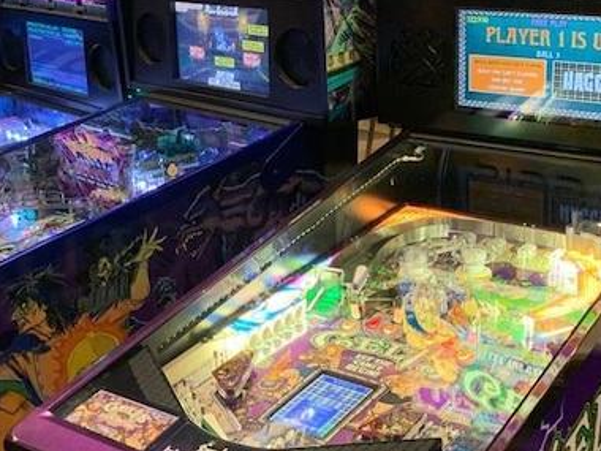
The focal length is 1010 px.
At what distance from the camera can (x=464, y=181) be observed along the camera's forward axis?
6.96ft

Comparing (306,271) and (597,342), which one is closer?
(597,342)

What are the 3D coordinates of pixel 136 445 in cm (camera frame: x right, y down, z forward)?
(-22, 29, 131)

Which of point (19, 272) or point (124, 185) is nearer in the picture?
point (19, 272)

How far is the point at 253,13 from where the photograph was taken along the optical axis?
2.30m

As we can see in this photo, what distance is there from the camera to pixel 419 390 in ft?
5.16

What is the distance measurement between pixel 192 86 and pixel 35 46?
0.76 meters

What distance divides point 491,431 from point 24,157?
58.1 inches

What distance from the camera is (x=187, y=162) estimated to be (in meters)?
2.31

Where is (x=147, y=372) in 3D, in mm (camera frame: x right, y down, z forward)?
(-228, 220, 1490)

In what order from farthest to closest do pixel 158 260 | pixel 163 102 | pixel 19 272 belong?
1. pixel 163 102
2. pixel 158 260
3. pixel 19 272

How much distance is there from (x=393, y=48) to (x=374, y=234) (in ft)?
1.29

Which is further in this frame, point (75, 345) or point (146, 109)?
point (146, 109)

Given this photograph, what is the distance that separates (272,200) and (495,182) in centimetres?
51

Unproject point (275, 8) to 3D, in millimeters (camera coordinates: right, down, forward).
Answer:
(-56, -478, 2232)

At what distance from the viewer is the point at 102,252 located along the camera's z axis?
6.58ft

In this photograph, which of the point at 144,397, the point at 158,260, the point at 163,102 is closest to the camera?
the point at 144,397

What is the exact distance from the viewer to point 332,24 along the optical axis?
85.4 inches

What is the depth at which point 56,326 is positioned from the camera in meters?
1.98

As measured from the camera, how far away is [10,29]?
305 centimetres

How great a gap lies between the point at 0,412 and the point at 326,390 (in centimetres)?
73

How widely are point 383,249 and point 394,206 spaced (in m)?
0.14

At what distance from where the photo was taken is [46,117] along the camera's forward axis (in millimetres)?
2966
